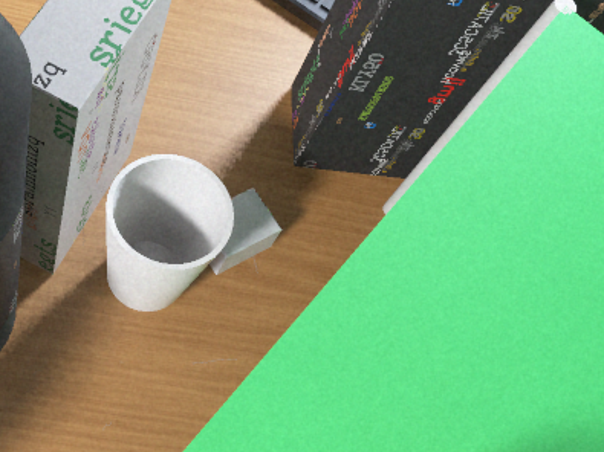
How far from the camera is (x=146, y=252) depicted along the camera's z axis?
562mm

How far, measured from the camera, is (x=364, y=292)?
1.143 feet

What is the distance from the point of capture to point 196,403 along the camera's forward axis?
0.54 metres

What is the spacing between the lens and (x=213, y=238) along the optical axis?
1.676 feet

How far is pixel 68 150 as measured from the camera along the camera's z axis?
1.367 ft

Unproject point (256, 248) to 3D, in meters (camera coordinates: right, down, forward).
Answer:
(-0.028, 0.014, 0.572)

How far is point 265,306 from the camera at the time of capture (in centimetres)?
57.5

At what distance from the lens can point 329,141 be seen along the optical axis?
0.60m

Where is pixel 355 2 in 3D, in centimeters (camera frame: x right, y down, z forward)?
(3.0, -12.7, 53.2)

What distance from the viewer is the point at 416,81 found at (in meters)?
0.54

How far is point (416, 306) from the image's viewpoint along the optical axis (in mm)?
352
